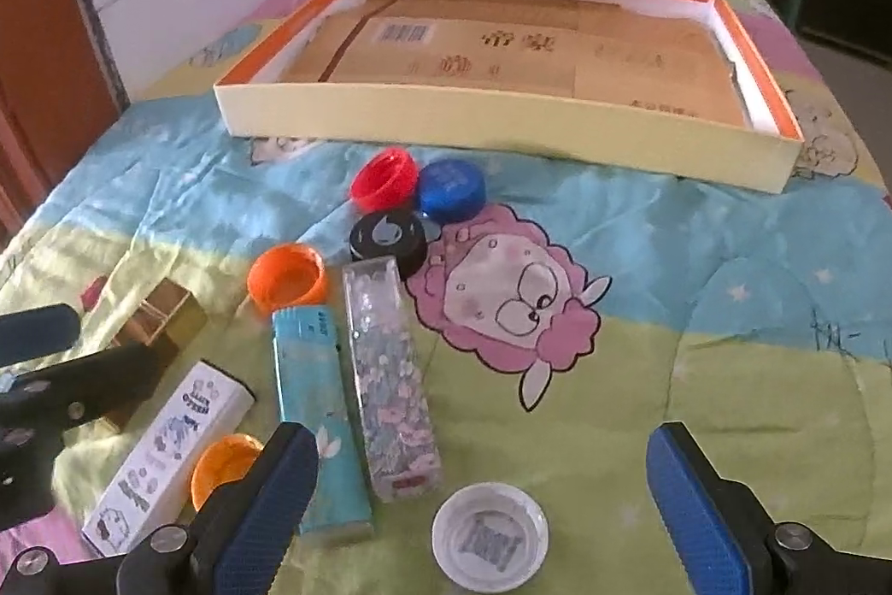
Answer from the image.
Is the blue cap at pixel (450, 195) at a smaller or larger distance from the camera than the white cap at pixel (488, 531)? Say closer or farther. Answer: Farther
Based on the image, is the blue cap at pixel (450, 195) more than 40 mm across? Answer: No
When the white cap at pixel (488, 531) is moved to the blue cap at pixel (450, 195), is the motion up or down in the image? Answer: Up
